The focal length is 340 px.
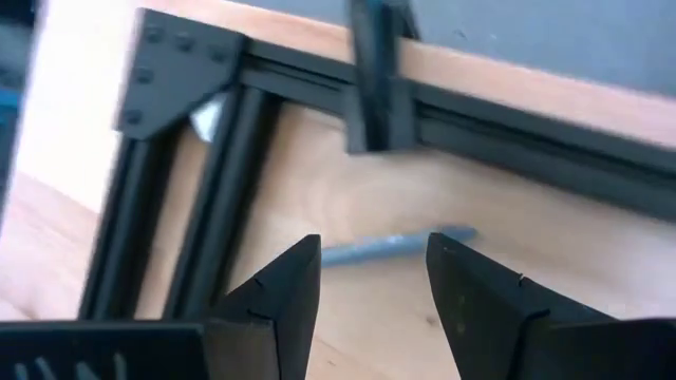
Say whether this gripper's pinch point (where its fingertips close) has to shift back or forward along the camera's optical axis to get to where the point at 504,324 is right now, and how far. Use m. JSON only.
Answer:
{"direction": "back", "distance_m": 0.050}

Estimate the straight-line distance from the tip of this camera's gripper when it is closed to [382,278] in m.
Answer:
0.044

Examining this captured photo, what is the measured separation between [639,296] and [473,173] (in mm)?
69

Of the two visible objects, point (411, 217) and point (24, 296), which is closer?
point (411, 217)

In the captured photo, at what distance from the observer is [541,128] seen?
4.30 inches

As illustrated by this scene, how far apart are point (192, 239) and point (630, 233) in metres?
0.173

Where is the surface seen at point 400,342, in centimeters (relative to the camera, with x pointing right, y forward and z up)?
(2.6, 14.7, -6.4)

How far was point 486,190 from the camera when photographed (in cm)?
13.3

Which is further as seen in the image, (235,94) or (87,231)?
(87,231)

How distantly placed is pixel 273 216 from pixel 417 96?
0.088 meters

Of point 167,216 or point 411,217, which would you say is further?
point 167,216

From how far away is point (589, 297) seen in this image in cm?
12.2

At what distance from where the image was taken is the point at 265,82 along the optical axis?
5.63 inches

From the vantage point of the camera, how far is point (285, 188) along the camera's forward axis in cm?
16.4

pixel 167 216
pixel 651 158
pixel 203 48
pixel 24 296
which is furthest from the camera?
pixel 24 296

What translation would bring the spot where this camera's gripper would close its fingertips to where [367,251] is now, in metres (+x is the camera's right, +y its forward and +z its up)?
(0.001, 0.039, -0.006)

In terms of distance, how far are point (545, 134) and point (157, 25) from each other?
6.61 inches

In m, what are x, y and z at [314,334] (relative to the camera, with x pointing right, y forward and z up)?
(-0.013, 0.160, -0.066)

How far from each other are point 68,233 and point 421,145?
228 mm

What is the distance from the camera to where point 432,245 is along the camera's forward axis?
9.7 centimetres

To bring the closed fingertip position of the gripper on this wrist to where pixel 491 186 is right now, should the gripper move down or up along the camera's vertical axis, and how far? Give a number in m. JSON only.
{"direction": "up", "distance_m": 0.022}

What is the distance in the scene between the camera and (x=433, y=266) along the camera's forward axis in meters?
0.092

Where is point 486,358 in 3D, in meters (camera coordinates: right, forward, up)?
(0.028, 0.066, -0.032)

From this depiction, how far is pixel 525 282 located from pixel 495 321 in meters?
0.014

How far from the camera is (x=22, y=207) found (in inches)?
9.21

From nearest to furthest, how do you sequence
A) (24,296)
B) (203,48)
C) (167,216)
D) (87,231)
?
1. (203,48)
2. (167,216)
3. (87,231)
4. (24,296)

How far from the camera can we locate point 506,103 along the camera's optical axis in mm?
129
